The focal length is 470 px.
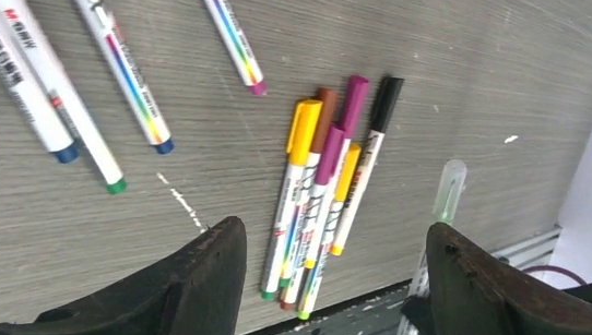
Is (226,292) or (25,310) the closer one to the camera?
(226,292)

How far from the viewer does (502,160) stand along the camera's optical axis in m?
0.51

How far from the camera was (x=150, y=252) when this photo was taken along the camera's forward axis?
265 mm

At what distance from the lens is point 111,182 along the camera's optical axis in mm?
226

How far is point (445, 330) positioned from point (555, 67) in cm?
50.4

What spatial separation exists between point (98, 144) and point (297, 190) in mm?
127

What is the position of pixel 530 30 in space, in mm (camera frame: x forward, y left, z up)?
(444, -232, 136)

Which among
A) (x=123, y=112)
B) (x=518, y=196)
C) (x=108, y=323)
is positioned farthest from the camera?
(x=518, y=196)

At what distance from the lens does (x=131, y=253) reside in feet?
0.84

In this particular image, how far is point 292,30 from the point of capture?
0.881 feet

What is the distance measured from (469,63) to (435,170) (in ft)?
0.33

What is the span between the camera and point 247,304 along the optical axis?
13.01 inches

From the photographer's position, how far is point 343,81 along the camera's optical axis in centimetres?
30.9

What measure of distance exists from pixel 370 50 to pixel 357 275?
19.6 centimetres

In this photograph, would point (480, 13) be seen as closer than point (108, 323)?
No

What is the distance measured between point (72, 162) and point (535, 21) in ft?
1.40

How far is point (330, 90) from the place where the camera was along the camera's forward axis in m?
0.29

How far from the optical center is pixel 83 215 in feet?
0.77

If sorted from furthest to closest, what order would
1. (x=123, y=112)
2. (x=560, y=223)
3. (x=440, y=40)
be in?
(x=560, y=223) > (x=440, y=40) > (x=123, y=112)

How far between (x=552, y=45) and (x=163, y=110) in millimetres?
436

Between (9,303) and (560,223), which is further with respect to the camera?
(560,223)

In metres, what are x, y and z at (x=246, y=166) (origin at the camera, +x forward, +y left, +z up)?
(0.285, 0.029, 0.001)

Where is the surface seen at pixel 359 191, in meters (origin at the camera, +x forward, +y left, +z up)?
(0.349, -0.048, -0.018)
